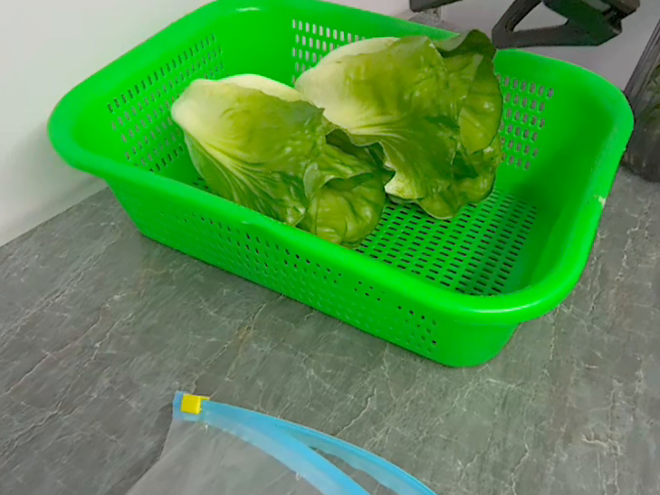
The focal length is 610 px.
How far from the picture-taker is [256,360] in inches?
16.16

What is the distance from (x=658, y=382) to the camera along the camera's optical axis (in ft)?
1.246

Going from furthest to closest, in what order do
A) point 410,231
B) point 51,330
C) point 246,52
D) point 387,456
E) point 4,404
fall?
1. point 246,52
2. point 410,231
3. point 51,330
4. point 4,404
5. point 387,456

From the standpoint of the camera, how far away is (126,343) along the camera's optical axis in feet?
1.404

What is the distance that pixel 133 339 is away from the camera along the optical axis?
429 millimetres

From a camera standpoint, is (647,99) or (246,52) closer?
(647,99)

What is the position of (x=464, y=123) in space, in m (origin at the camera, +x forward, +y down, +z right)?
(0.427, -0.082, 0.097)

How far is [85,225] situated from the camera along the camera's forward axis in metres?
0.513

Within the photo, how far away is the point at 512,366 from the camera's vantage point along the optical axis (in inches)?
15.52

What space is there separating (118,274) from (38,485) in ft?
0.509

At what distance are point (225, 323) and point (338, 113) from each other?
165mm

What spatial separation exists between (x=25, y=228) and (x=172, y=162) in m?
0.131

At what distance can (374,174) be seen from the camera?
0.466 m

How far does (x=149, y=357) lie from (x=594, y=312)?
310 mm

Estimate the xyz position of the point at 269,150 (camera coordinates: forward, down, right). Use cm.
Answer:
(41.4, -6.1, -3.9)

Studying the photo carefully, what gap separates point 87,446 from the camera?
37.5 centimetres

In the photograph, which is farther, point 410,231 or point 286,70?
point 286,70

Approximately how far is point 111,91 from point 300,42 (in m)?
0.183

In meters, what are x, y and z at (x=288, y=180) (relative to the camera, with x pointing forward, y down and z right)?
(0.412, -0.042, -0.026)

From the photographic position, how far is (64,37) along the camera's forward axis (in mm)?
518

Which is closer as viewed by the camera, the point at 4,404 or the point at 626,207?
the point at 4,404

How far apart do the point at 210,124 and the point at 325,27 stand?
0.177 meters

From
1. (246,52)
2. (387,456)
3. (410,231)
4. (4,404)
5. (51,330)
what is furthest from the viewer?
(246,52)
